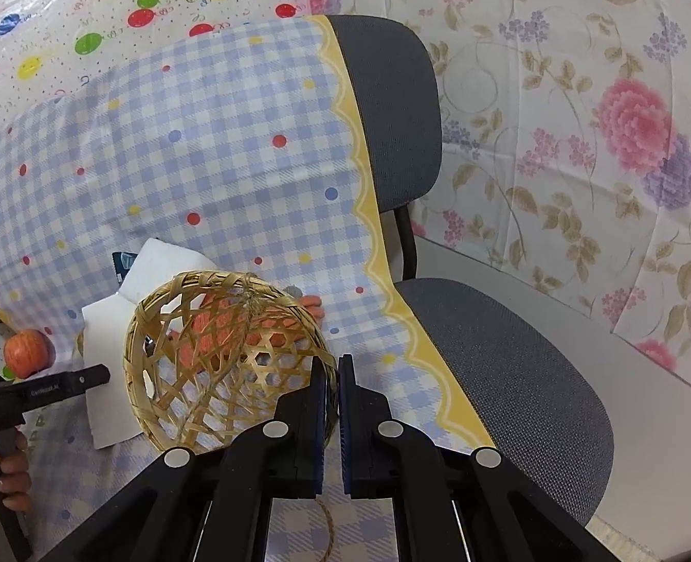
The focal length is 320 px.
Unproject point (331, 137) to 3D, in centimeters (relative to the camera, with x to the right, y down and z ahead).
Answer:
(-1.4, -16.4, 33.6)

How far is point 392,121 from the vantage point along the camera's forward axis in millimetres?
343

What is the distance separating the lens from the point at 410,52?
0.324 m

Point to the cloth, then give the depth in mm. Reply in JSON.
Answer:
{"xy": [202, 153], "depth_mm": 305}

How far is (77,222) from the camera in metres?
0.271

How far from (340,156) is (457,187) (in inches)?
9.35

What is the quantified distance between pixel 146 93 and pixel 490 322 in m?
0.462

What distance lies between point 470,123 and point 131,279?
1.613 feet

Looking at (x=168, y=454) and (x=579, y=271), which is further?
(x=579, y=271)

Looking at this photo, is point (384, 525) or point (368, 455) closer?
point (368, 455)

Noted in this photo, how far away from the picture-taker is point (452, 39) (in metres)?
0.355

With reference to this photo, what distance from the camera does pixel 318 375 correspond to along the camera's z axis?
0.106 meters

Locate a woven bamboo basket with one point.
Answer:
(223,359)

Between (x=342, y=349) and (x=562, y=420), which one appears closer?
(x=562, y=420)

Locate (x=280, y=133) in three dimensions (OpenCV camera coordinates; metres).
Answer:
(-0.071, -0.165, 0.322)

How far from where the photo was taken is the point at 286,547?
0.142 m

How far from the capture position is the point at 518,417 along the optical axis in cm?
20.5

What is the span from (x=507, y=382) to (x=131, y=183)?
1.424 feet

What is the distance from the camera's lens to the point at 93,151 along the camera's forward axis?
261 mm
